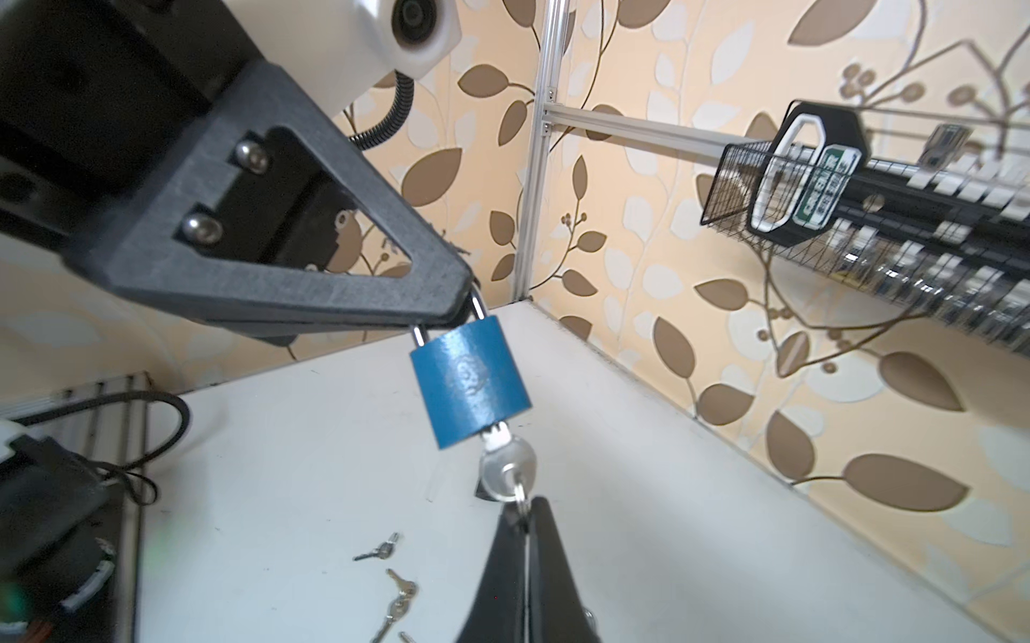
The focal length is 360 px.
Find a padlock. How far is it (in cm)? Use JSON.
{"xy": [470, 382], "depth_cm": 8.7}
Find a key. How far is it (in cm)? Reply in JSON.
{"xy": [384, 550], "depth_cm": 39.0}
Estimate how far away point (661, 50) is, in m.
0.601
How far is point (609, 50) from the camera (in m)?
0.672
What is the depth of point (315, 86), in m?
0.127
